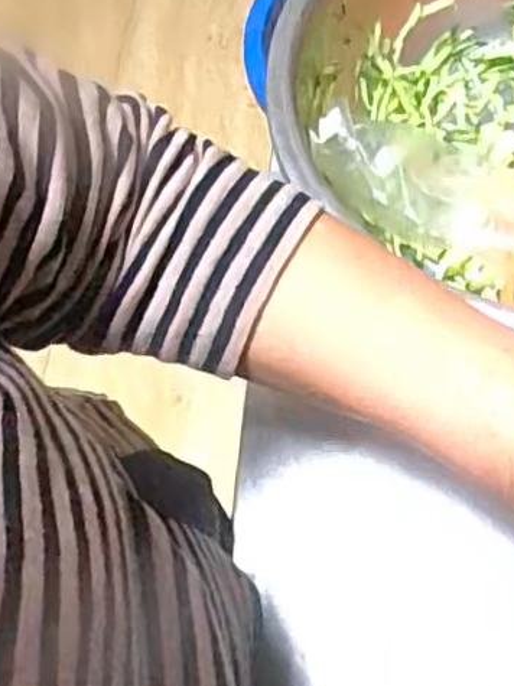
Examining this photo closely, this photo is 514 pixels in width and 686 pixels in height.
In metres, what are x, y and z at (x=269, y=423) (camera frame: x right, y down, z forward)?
(0.009, 0.048, 0.528)

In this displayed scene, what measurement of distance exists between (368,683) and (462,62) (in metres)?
0.464

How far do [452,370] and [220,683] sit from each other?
0.142 m

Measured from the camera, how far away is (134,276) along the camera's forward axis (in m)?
0.328

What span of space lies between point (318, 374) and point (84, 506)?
93 mm

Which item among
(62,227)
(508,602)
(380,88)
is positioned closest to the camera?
(62,227)

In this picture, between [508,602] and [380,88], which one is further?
[508,602]

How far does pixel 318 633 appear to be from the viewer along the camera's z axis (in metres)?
0.668

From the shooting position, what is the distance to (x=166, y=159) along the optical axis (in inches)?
12.75

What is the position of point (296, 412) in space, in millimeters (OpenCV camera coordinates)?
(25, 40, 520)

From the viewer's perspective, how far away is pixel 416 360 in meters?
0.302

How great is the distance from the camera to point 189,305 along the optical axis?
1.064 ft

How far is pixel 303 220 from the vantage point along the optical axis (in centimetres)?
32.0

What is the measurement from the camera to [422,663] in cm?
65.6

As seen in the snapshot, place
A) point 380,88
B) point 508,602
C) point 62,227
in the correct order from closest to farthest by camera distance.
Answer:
point 62,227
point 380,88
point 508,602

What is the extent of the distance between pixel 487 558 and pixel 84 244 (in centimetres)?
47.0

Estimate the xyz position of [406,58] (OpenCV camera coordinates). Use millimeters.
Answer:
(106, -203, 574)

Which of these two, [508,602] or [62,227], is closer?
[62,227]

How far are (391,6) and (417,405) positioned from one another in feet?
1.155

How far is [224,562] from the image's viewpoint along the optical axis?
1.472ft

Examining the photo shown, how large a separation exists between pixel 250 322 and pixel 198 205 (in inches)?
1.92

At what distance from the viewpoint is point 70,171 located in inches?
11.61
